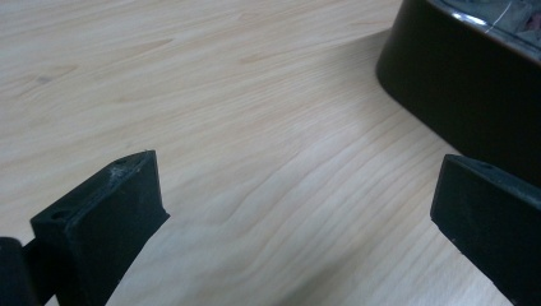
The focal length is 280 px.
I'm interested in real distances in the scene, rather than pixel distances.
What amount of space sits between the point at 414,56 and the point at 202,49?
0.503ft

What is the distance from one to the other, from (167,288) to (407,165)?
14.3cm

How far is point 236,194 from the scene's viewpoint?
0.480 ft

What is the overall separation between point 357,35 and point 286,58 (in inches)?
2.97

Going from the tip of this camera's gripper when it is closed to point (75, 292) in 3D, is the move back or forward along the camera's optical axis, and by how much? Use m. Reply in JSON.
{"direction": "back", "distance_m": 0.055}

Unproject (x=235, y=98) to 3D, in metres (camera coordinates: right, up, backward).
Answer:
(-0.024, 0.037, -0.189)

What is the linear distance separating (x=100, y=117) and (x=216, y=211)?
0.10 meters

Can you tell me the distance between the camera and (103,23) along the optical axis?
0.773 feet

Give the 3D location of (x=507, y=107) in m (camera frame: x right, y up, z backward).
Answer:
(0.120, 0.023, -0.140)

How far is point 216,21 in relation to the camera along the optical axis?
24.6cm

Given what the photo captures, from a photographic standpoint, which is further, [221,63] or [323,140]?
[221,63]

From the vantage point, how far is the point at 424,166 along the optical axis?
6.44 inches

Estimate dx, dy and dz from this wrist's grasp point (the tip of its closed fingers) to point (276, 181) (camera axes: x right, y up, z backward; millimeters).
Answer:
(-6, -8, -39)

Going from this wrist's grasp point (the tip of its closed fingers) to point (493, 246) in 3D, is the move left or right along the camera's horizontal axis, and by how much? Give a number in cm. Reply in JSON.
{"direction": "right", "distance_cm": 4.7}

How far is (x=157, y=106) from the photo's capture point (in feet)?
0.59

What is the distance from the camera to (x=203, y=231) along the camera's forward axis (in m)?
0.13

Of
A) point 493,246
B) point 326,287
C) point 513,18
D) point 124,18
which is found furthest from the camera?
point 124,18

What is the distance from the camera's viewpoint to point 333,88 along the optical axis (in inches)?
7.86

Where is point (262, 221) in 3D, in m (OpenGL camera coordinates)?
(-0.004, -0.034, -0.139)

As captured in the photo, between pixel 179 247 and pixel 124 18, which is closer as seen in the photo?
pixel 179 247

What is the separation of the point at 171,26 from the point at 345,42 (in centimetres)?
15.0

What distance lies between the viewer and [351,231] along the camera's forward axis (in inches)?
5.42

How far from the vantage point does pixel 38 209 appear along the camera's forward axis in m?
0.14

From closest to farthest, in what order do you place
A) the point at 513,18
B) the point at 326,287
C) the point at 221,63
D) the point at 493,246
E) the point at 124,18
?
the point at 493,246
the point at 326,287
the point at 513,18
the point at 221,63
the point at 124,18

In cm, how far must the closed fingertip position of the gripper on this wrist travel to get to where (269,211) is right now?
3.7

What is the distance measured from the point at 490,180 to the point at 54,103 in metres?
0.23
